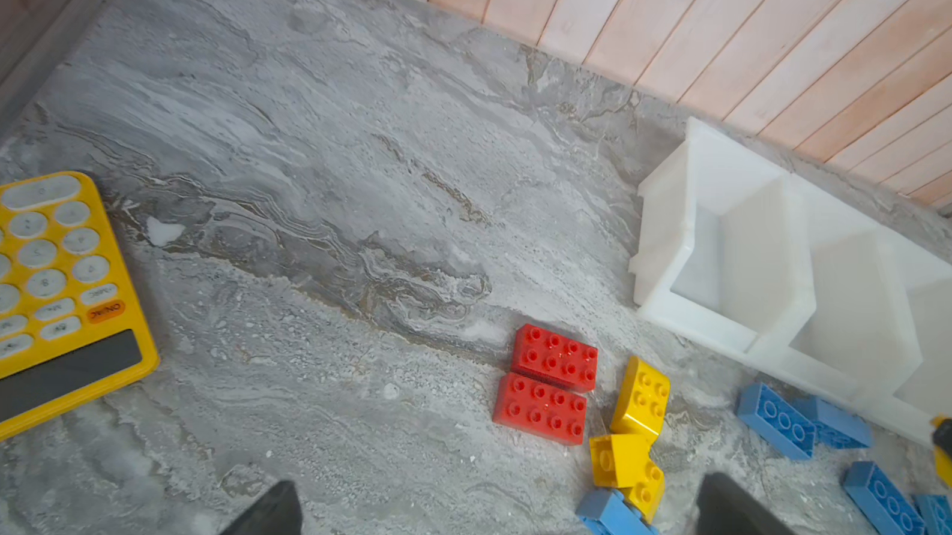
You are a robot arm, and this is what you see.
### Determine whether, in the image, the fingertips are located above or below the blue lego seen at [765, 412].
below

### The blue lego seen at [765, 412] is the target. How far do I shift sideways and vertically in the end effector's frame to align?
right: 234 mm, down: 173 mm

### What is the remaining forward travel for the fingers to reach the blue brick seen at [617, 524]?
104 mm

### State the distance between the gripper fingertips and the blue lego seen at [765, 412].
352 mm

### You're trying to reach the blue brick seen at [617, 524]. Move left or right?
right

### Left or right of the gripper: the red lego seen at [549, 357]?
right

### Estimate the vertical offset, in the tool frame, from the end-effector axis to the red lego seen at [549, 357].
down: 102 mm

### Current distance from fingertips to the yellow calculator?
277 mm

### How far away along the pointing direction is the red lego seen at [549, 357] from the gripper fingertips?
181 mm

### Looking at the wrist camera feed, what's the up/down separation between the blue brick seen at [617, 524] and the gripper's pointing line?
down: 170 mm

